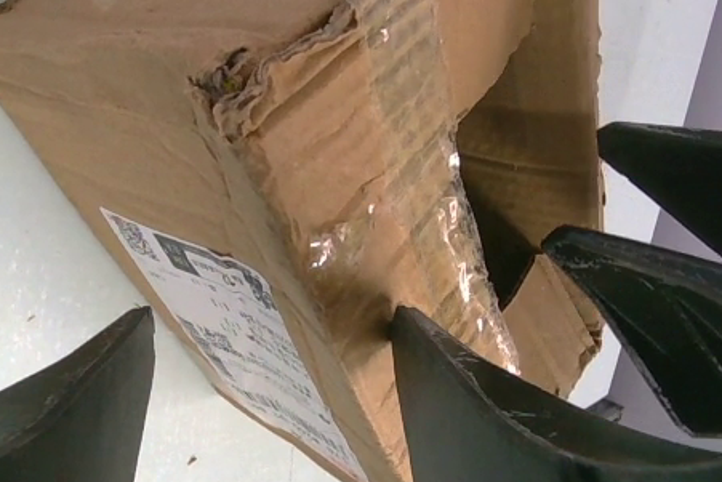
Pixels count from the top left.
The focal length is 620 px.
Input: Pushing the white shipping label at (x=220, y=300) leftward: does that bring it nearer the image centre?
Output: No.
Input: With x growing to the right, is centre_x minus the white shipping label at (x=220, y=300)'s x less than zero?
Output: No.
